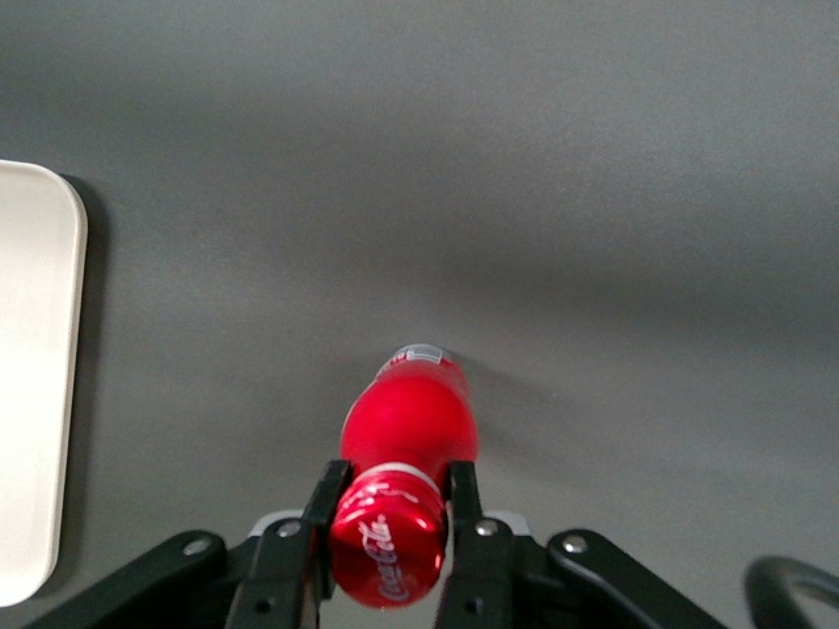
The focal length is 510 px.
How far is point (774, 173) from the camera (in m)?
0.279
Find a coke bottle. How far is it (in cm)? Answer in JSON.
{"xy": [408, 419], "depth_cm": 15.9}
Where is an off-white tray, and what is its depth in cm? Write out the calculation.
Position in the image: (26, 393)
Endpoints: (43, 168), (43, 582)
Size in the image = 582 - 168 = 414 px
Physical size ≈ 24.6 cm
Depth = focal length * physical size / size in the image = 510 * 24.6 / 414 = 30.3 cm
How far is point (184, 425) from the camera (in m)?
0.295
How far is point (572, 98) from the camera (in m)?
0.281
